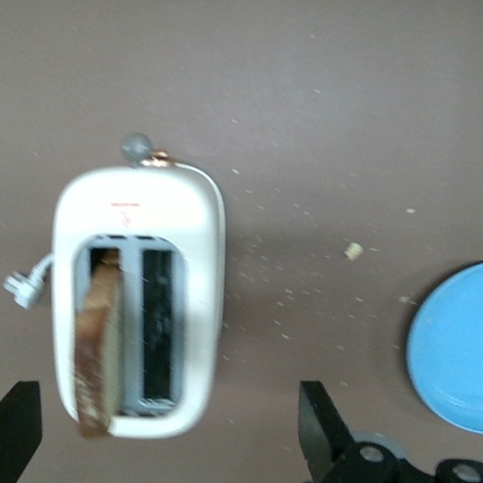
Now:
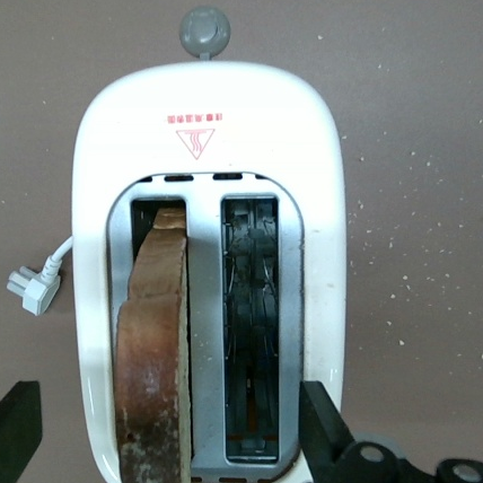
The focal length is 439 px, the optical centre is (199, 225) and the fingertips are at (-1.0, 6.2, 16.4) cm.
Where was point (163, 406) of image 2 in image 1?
[94, 362]
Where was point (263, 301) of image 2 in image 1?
[164, 310]
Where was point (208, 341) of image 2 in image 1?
[131, 332]
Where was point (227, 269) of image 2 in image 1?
[144, 290]
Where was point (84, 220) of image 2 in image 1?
[60, 257]
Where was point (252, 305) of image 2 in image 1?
[157, 311]
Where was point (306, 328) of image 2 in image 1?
[188, 327]
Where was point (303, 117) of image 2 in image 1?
[188, 207]
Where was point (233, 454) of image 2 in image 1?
[146, 399]
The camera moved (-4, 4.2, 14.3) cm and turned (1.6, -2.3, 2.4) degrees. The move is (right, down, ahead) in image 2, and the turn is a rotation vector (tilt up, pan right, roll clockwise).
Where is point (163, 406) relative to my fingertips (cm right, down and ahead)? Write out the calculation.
Match in image 1: (94, 362)
Lens distortion: small
Corrected for the turn = (94, 362) rotated by (-1.6, 2.3, -2.4) degrees = (118, 378)
Parallax in x = 118 - 163 = -45 px
Pixels from centre = 118 - 199 = -81 px
Depth = (focal length × move right - pixels from centre × move ahead) / parallax = (439 × (-4) - (-81) × 14.3) / (-45) = (-1756 - (-1158.3)) / (-45) = -597.7 / (-45) = 13.3 cm
Right of the camera = (x - centre x) × depth / focal length = (163 - 199) × 13.3 / 439 = -1.1 cm
Down from the camera = (y - centre y) × depth / focal length = (406 - 225) × 13.3 / 439 = 5.5 cm
From the fingertips = (right, down, depth) - fingertips = (-1.1, 5.5, 13.3) - (-1.0, 6.2, 16.4) = (-0.1, -0.7, -3.1) cm
Would the fingertips close on that exact spot? maybe
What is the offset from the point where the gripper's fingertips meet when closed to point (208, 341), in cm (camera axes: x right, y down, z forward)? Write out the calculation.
Match in image 1: (131, 332)
Lens distortion: small
Corrected for the turn = (131, 332) rotated by (-1.6, 2.3, -2.4) degrees = (153, 347)
Parallax in x = 153 - 208 = -55 px
Pixels from centre = 153 - 199 = -46 px
Depth = (focal length × move right - pixels from centre × move ahead) / parallax = (439 × (-4) - (-46) × 14.3) / (-55) = (-1756 - (-657.8)) / (-55) = -1098.2 / (-55) = 20.0 cm
Right of the camera = (x - centre x) × depth / focal length = (208 - 199) × 20.0 / 439 = 0.4 cm
Down from the camera = (y - centre y) × depth / focal length = (341 - 225) × 20.0 / 439 = 5.3 cm
From the fingertips = (right, down, depth) - fingertips = (0.4, 5.3, 20.0) - (-1.0, 6.2, 16.4) = (1.4, -0.9, 3.6) cm
Would the fingertips close on that exact spot? no
